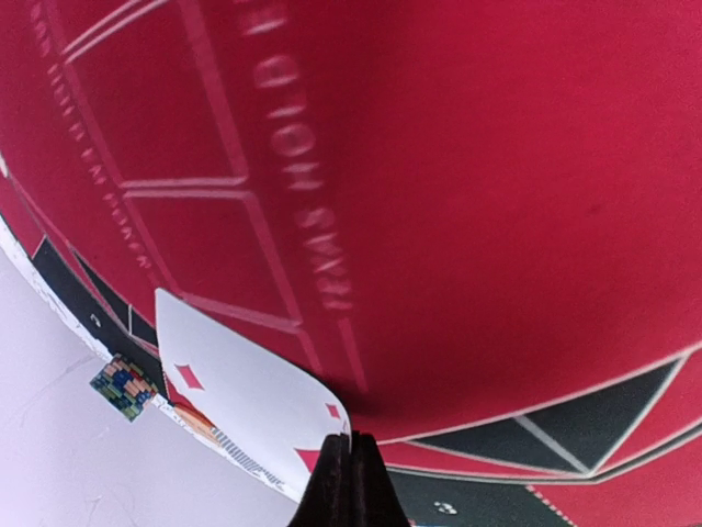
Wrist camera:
In this picture, how far from the camera is the card @ (237, 384) (inches)? Answer: 4.9
Depth to the point at (650, 445), please. Answer in inches. Answer: 2.4
Which is nearer to the camera, would you say: the point at (301, 325) or the point at (78, 395)? Answer: point at (301, 325)
When you look at this picture and think about how far things are from the camera, which would you say is nearer, the point at (263, 311) or the point at (415, 513)? Answer: point at (263, 311)
Estimate depth: the point at (407, 139). Answer in inches. Answer: 1.8
How far away from the viewer does the point at (366, 334) sit (inches)? Answer: 3.0
How far is the card @ (237, 384) to the point at (366, 334) (inches)? Answer: 2.8
